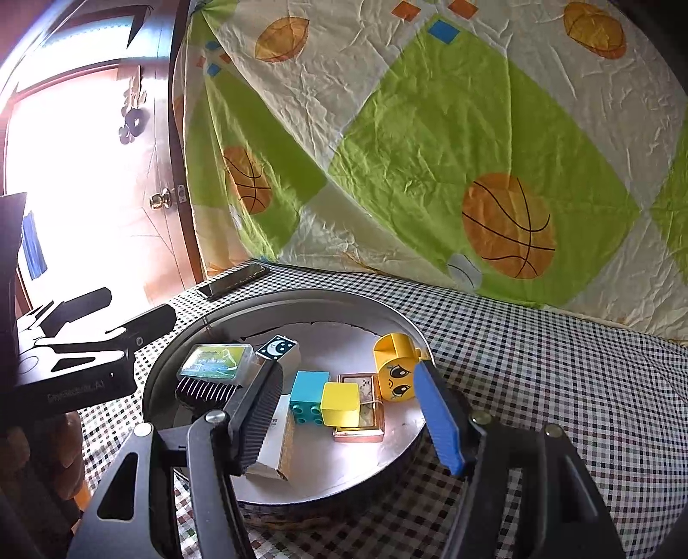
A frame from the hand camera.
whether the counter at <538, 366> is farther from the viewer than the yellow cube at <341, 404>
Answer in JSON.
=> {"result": true}
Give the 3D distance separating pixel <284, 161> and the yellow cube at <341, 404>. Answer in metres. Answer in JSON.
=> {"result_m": 0.458}
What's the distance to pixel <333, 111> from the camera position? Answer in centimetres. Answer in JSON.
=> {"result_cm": 36.0}
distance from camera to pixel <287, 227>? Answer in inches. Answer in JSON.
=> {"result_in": 20.8}
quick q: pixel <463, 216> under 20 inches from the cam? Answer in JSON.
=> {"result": true}
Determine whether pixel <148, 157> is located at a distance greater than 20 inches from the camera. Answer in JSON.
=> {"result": true}
